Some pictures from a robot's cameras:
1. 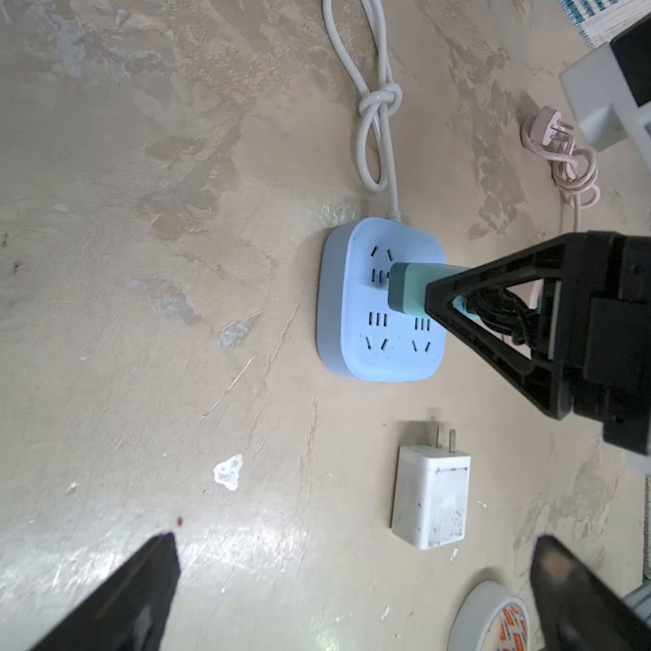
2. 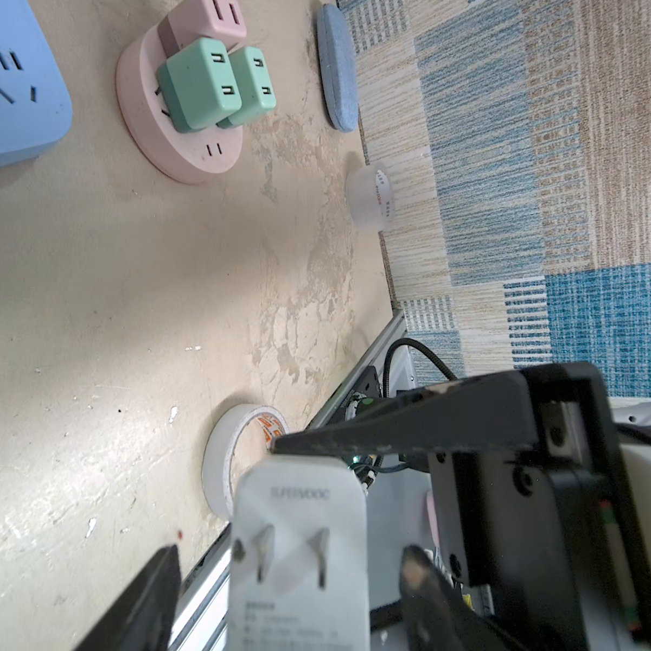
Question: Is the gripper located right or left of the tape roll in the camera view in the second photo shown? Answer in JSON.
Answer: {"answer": "right"}

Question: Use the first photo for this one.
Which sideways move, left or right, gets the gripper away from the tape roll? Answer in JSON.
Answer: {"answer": "left"}

